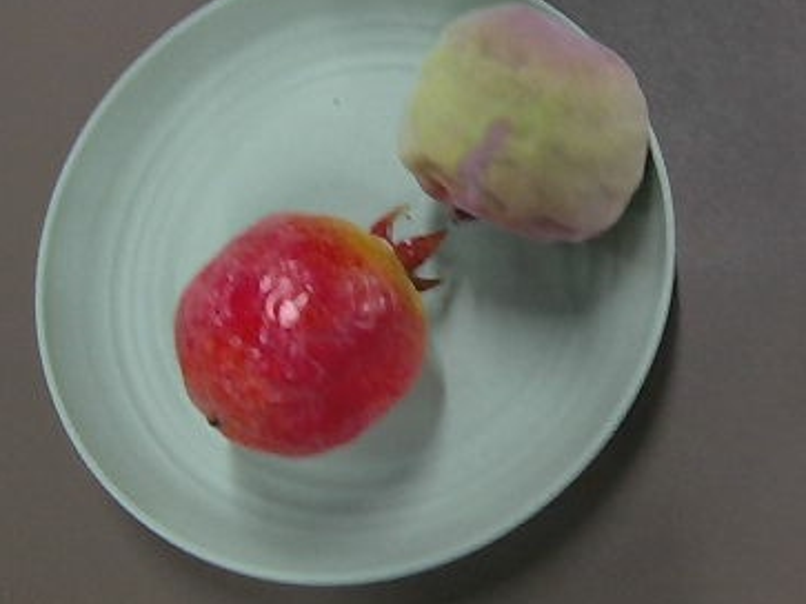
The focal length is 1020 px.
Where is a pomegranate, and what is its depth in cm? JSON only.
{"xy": [298, 331], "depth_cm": 31.1}
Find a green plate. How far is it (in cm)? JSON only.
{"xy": [265, 105], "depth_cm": 40.3}
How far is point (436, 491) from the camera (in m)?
0.36
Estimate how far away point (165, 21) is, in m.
0.42
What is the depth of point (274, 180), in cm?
39.7
